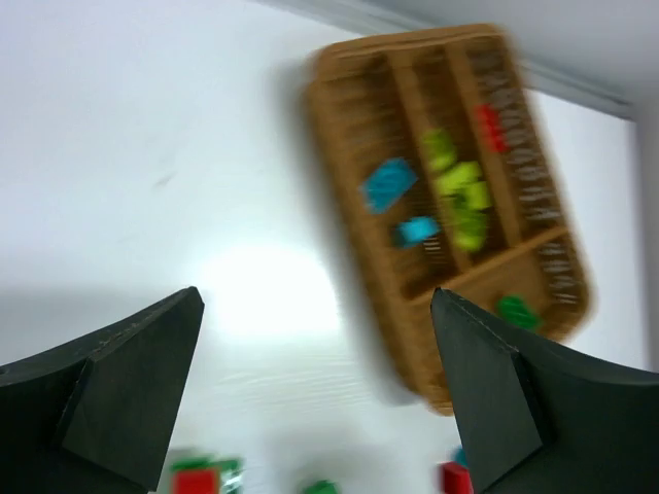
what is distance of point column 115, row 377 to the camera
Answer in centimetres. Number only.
9.1
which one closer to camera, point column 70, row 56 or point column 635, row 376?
point column 635, row 376
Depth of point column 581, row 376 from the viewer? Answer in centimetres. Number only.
6.7
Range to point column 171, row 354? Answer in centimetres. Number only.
12.2
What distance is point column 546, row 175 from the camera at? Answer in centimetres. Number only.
51.4
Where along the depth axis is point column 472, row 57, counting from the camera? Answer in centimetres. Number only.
52.4
